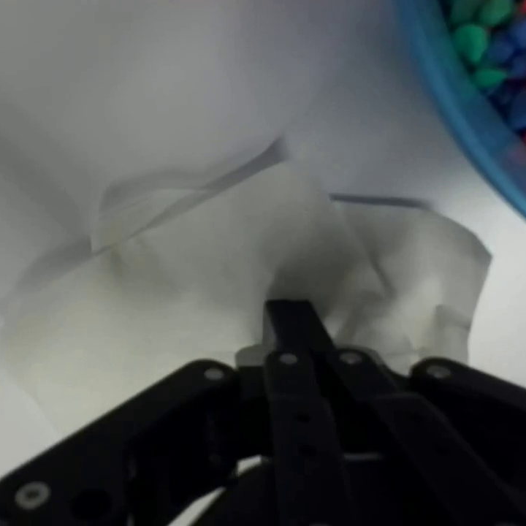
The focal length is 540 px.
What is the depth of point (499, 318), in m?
0.17
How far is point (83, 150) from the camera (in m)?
0.17
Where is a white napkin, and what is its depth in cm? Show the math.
Location: (154, 307)
Opposite edges: (4, 329), (478, 242)
Apparent span = √((478 − 4)² + (329 − 242)²) = 482 px
True span ≈ 15.7 cm
Distance = focal length × true span ÷ apparent span = 540 × 15.7 ÷ 482 = 17.6 cm
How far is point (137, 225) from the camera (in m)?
0.17
